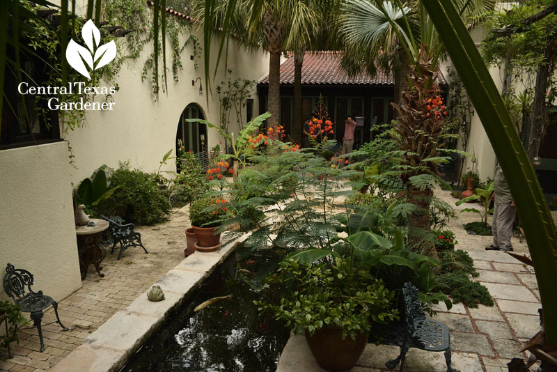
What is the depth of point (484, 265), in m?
7.137
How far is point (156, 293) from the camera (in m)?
5.879
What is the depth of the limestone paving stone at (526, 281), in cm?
660.0
